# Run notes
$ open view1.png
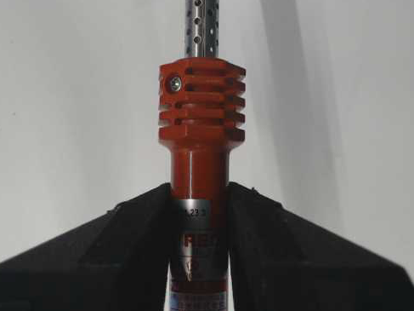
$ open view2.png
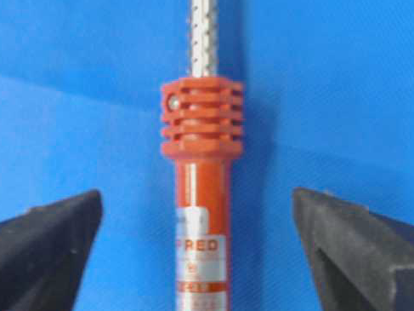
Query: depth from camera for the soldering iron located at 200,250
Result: Its depth is about 15.0 centimetres.
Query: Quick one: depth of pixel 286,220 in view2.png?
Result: About 16.8 centimetres from the camera.
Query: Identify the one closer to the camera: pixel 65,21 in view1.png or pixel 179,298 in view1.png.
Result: Pixel 179,298 in view1.png is in front.
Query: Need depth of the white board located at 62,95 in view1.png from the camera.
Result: It's about 20.4 centimetres away.
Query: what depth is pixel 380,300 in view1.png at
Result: Estimated at 7.2 centimetres.
